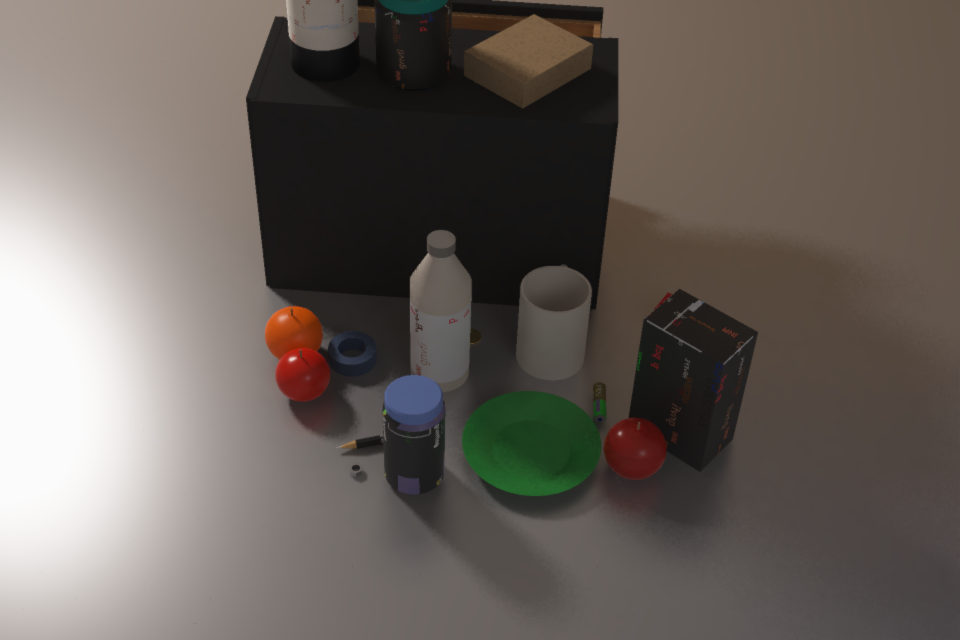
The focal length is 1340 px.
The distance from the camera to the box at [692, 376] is 4 feet.
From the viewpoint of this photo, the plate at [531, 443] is 5 feet away.
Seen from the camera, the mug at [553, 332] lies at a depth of 5 feet.
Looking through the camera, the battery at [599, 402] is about 5 feet away.
